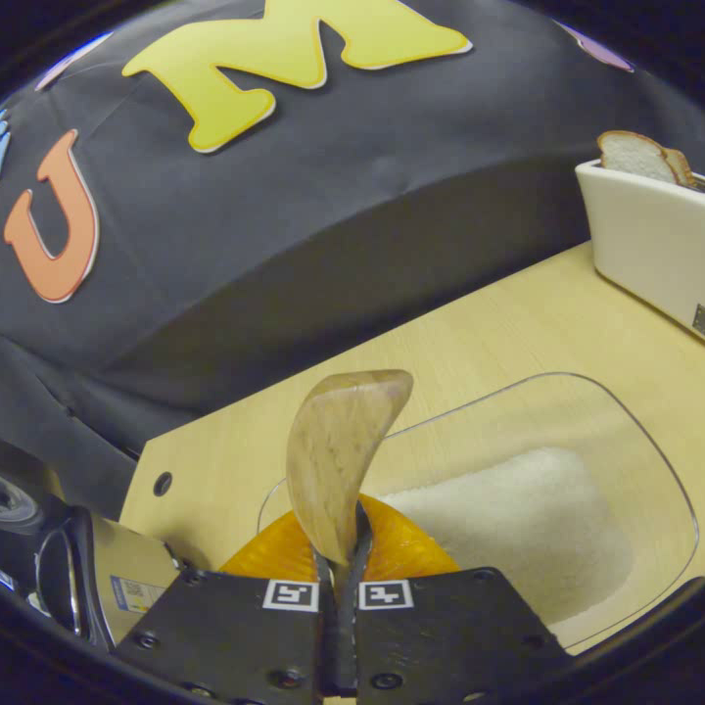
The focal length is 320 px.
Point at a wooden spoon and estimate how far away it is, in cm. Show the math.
Location: (352, 407)
Edges: (287, 448), (365, 475)
Span in pixels = √((365 - 287)² + (475 - 448)²) = 83 px
Actual span ≈ 2.5 cm
Distance from the camera = focal length · actual span / span in pixels = 320 · 2.5 / 83 = 9.6 cm
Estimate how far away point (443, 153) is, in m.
0.245
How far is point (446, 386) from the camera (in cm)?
31.8
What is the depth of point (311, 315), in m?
0.443
